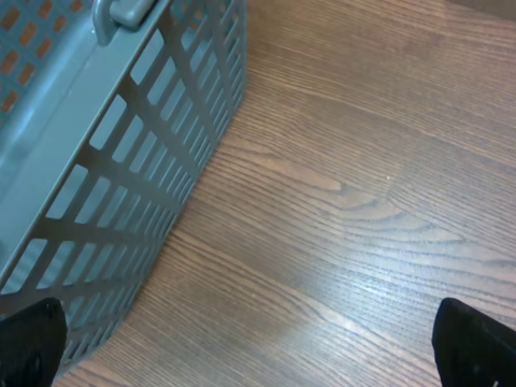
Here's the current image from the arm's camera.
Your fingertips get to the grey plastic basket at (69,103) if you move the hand 6.5 cm left, 4.6 cm up and 6.1 cm forward.
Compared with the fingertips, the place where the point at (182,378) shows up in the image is lower.
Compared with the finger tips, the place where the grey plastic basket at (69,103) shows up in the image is higher.
